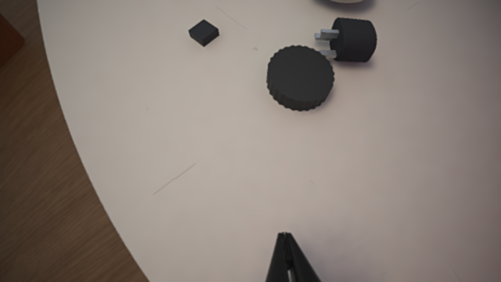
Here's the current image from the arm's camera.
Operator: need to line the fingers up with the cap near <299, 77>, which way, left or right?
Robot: Right.
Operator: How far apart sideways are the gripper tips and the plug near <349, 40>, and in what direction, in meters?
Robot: Right 0.068 meters.
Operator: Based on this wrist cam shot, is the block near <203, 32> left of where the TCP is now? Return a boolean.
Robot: True
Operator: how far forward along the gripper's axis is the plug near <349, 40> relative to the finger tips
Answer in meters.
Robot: 0.112 meters.
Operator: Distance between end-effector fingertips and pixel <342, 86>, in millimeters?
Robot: 161 millimeters.
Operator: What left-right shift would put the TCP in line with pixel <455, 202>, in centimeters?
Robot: Right 18.6 centimeters.
